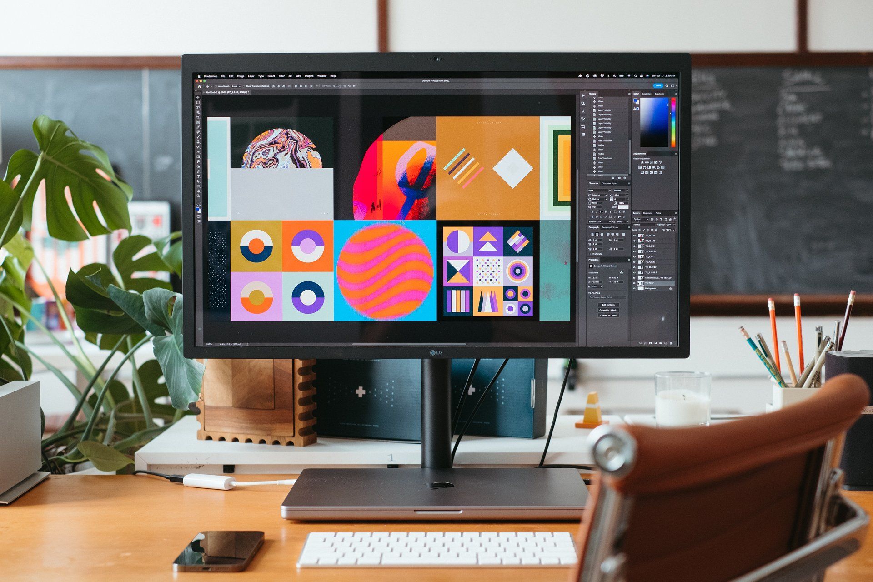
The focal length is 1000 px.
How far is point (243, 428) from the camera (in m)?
1.326
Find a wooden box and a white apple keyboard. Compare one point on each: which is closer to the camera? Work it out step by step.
Wooden box: pixel (258, 401), depth ~ 131.3 cm
White apple keyboard: pixel (438, 549), depth ~ 103.2 cm
Depths: 103.2 < 131.3
Answer: white apple keyboard
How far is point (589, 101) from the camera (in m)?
1.193
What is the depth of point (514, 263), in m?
1.202
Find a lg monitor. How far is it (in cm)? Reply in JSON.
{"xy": [436, 231], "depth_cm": 119.8}
